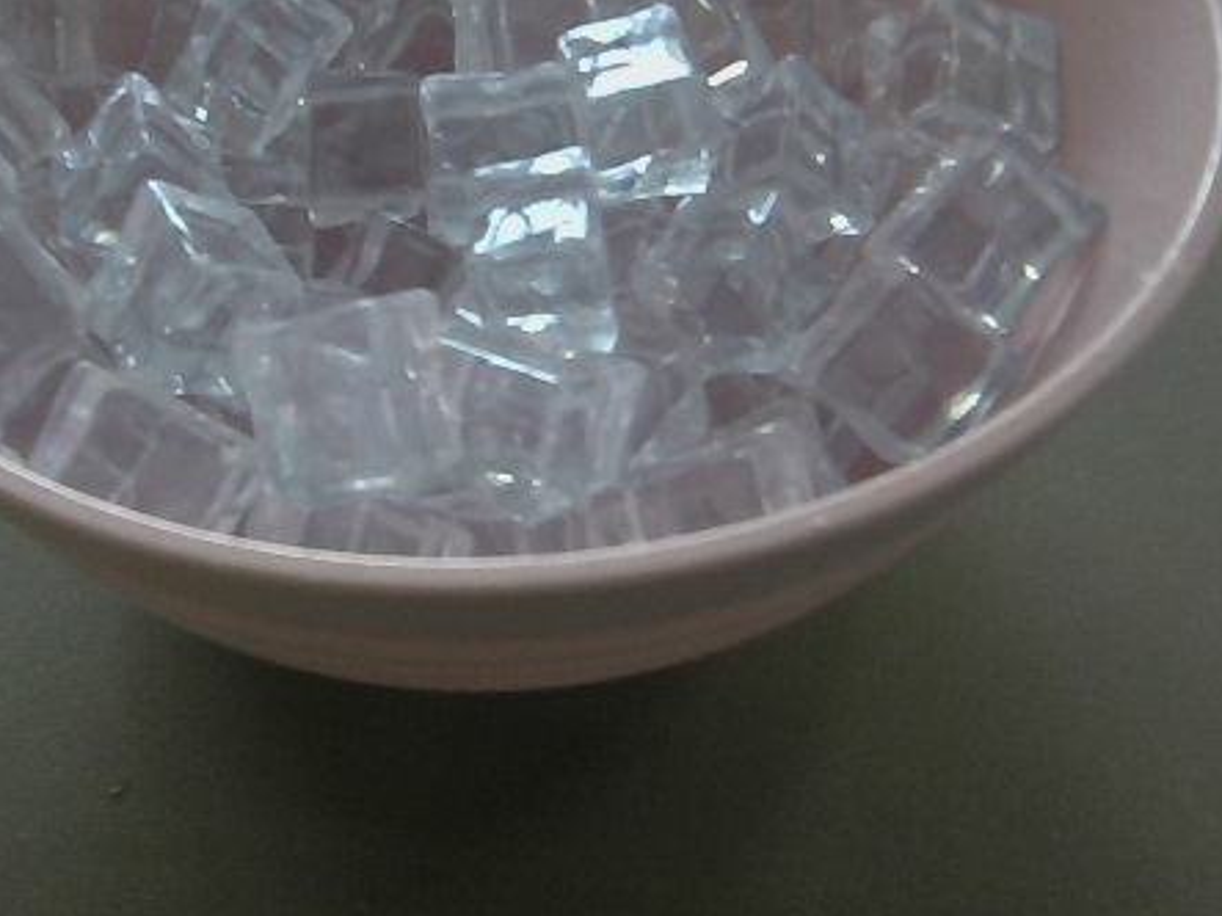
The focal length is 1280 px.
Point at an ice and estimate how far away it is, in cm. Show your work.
Pixel: (340, 384)
Opposite edges: (254, 419), (441, 386)
Apparent span = √((441 - 254)² + (419 - 386)²) = 190 px
Physical span ≈ 2.4 cm
Distance from the camera = focal length × physical span / apparent span = 1280 × 2.4 / 190 = 16.2 cm
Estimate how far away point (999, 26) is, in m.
0.199
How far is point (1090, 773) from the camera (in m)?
0.199
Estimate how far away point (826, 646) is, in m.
0.214
